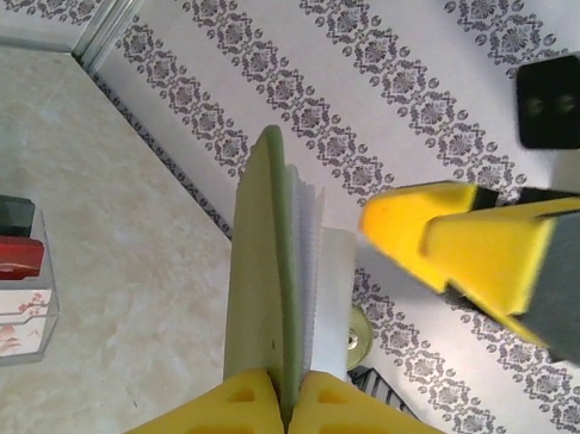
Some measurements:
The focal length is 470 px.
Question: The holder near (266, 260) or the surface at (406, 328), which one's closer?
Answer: the holder near (266, 260)

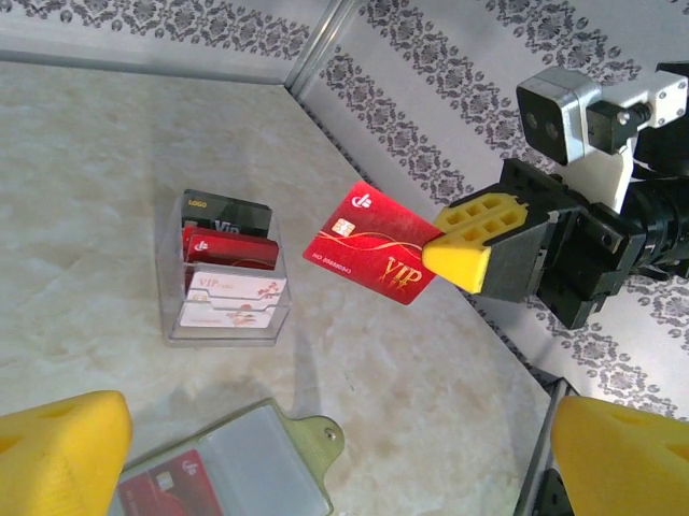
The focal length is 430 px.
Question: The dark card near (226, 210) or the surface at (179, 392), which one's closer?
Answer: the surface at (179, 392)

